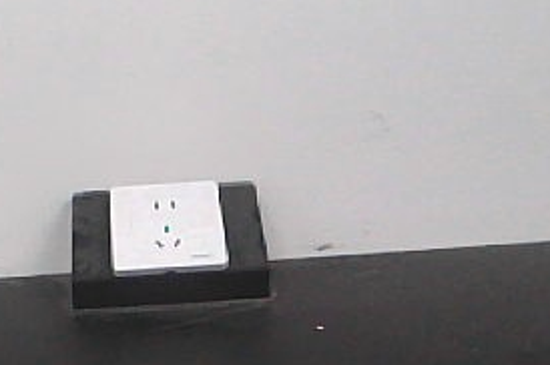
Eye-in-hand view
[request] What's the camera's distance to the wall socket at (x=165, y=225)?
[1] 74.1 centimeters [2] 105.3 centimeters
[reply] [1]
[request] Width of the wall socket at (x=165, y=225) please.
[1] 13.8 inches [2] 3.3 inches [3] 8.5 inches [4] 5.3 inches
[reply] [2]
